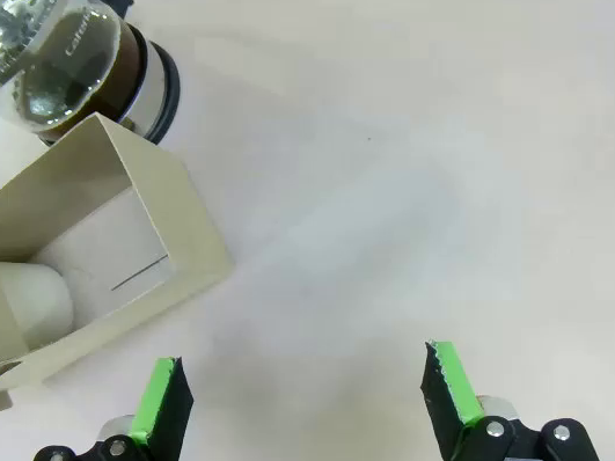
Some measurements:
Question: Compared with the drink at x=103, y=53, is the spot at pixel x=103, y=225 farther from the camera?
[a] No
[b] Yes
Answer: b

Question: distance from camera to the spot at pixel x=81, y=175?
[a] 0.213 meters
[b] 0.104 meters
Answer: a

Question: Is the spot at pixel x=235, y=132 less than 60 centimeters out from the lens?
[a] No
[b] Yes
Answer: b

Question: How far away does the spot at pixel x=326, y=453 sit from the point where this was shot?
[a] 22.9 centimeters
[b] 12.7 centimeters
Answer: a

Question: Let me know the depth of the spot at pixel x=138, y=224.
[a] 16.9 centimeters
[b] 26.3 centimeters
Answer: b

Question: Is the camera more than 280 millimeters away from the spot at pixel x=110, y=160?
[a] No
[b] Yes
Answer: a

